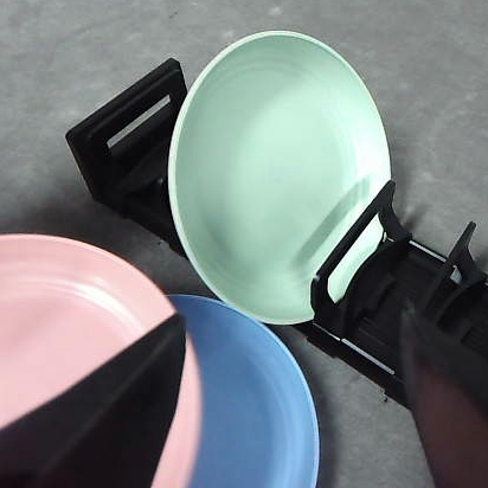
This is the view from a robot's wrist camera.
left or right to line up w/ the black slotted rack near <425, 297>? Right
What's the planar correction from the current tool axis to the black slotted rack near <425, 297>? 0.082 m to the right, 0.103 m down
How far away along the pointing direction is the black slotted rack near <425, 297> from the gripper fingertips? 0.183 m
